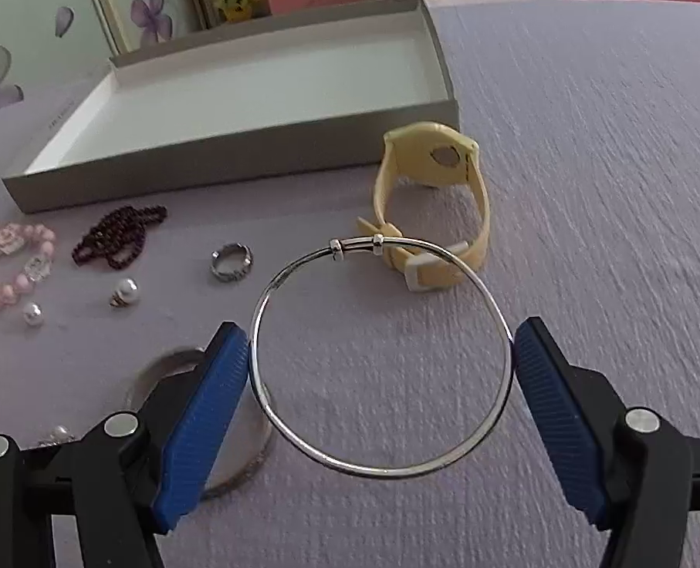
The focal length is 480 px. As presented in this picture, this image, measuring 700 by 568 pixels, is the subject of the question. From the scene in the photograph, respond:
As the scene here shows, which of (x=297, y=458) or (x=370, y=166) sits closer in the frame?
(x=297, y=458)

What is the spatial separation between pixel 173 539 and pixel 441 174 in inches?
7.98

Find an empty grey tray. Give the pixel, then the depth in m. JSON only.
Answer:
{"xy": [245, 153], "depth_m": 0.257}

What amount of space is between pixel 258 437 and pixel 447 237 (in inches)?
4.81

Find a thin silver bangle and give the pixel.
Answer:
(384, 465)

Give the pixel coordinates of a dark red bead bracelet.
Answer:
[122, 234]

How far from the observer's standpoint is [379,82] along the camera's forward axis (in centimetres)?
32.1

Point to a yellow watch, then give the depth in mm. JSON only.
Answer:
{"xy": [438, 199], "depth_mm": 236}

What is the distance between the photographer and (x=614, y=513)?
0.06 m

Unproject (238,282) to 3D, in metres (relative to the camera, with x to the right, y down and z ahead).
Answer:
(-0.053, 0.000, 0.225)

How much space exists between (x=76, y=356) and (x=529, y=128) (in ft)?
0.94

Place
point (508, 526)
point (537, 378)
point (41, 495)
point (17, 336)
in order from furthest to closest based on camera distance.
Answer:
point (17, 336)
point (508, 526)
point (537, 378)
point (41, 495)

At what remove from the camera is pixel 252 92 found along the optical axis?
1.148ft

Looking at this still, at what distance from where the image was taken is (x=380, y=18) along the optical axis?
0.38 meters

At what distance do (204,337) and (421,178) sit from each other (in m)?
0.13

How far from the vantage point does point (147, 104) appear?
0.38 metres

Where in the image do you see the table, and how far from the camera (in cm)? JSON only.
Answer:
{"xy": [693, 169], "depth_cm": 21.3}

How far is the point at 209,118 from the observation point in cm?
33.5

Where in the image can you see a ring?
[231,261]

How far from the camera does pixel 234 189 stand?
272 mm

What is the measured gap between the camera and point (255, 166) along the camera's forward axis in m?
0.26

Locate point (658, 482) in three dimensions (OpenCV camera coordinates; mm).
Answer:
(46, 33, 57)

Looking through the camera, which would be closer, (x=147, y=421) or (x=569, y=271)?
(x=147, y=421)
